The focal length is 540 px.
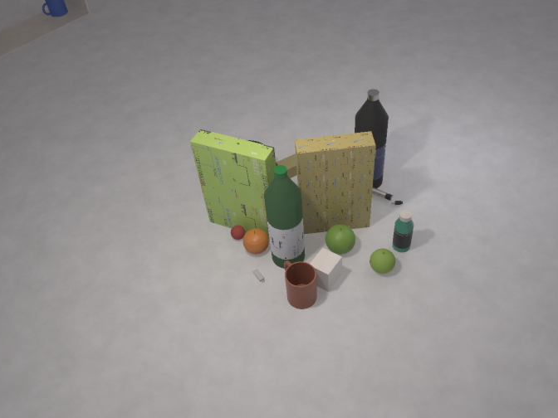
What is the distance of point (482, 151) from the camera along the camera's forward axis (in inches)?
65.25

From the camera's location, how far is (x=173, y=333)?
129.7cm

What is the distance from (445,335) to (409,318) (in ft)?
0.287

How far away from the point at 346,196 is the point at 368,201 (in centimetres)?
6.3

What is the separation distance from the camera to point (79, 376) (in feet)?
4.064

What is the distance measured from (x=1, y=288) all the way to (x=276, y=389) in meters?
0.792

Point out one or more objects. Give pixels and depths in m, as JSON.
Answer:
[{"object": "bottle", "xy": [285, 218], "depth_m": 1.262}, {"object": "box", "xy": [327, 269], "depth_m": 1.303}, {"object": "mug", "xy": [301, 278], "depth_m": 1.345}]

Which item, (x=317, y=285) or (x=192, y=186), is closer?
(x=317, y=285)

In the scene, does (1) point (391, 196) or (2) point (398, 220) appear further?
(1) point (391, 196)

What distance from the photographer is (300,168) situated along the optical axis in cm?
130.3

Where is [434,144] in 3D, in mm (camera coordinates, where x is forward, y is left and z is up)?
(1694, -489, 202)

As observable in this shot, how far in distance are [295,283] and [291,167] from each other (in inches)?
15.83

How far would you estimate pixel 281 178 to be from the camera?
47.56 inches

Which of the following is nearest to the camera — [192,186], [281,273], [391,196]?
[281,273]

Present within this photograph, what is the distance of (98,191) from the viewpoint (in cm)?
165.6

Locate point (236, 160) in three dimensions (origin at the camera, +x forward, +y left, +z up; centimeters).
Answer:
(129.8, 10.2, 11.7)

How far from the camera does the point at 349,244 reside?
4.528ft

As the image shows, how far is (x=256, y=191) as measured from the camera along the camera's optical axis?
1.348m
